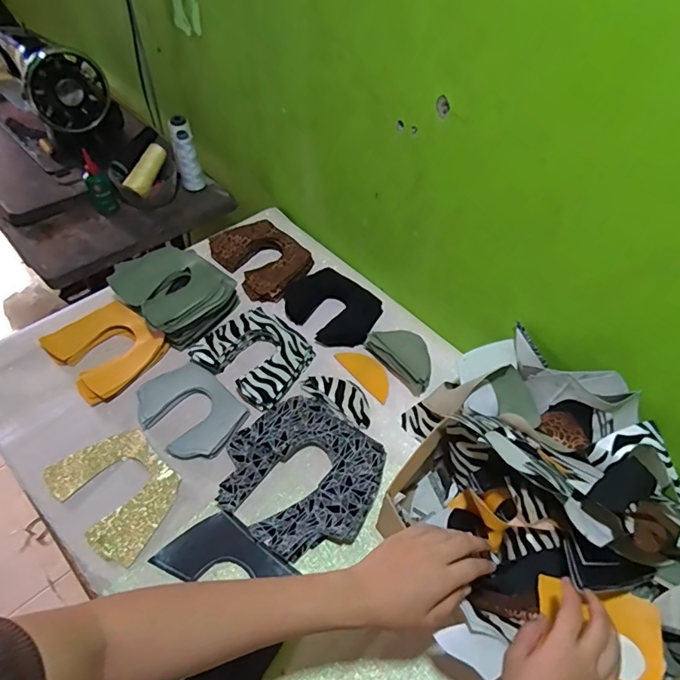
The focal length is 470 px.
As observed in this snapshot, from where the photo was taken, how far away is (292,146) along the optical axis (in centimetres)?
85.2

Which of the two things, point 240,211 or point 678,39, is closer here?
point 678,39

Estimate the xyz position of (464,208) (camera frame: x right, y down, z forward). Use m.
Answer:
(0.166, -0.172, 0.627)

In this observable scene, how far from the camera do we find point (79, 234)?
3.096ft

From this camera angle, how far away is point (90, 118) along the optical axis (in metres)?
0.96

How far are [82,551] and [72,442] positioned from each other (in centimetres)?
15.2

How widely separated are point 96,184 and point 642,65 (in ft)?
2.87

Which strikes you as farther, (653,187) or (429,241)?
(429,241)

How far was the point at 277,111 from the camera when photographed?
0.82 m

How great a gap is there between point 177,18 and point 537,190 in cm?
72.8

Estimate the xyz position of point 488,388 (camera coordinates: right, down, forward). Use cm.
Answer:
(20.7, 6.8, 63.7)

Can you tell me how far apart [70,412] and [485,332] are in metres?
0.61

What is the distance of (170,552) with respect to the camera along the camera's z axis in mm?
563

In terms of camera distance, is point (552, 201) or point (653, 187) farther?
point (552, 201)

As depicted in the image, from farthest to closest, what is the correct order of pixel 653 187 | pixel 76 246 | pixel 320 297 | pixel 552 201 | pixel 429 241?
pixel 76 246, pixel 320 297, pixel 429 241, pixel 552 201, pixel 653 187

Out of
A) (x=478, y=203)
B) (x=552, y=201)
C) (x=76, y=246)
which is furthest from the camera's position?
(x=76, y=246)

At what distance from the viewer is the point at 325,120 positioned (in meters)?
0.76

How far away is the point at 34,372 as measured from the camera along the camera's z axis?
2.357 ft

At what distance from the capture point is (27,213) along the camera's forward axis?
0.93m

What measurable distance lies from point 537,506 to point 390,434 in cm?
23.6

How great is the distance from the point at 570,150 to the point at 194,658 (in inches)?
22.36

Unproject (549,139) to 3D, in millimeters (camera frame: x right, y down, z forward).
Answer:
(221, -208, 498)

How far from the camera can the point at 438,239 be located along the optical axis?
684 millimetres
